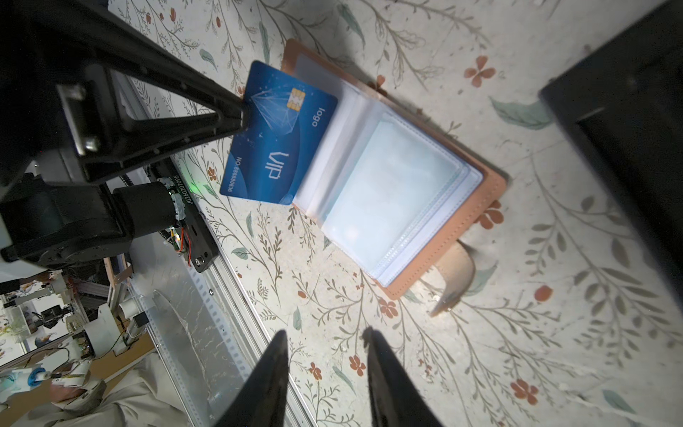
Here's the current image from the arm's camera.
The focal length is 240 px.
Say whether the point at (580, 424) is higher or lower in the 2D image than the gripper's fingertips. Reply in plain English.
The point at (580, 424) is lower in the 2D image.
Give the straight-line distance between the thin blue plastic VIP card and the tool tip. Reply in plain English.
Straight-line range from the fingertips to the thin blue plastic VIP card: 105 mm.
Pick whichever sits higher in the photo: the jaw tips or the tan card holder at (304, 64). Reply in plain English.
The tan card holder at (304, 64) is higher in the photo.
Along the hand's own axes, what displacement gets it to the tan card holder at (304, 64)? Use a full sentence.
The TCP reaches the tan card holder after a tool-frame translation of 21 mm left, 98 mm up and 137 mm forward.
